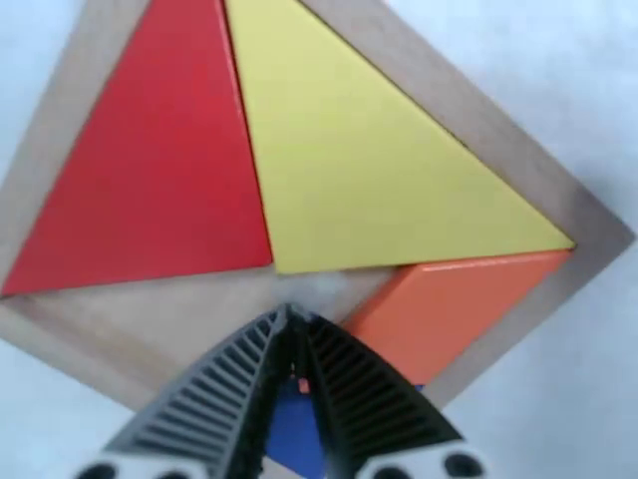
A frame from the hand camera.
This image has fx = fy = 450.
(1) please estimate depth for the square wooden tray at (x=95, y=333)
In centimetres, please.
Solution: 12.9 centimetres.
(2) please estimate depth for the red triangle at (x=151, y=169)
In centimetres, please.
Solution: 10.3 centimetres.
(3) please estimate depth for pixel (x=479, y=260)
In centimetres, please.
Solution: 11.1 centimetres.
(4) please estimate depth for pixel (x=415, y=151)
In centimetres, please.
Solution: 10.1 centimetres.
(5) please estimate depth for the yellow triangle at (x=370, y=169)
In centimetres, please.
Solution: 10.2 centimetres.
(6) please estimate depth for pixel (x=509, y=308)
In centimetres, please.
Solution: 11.7 centimetres.
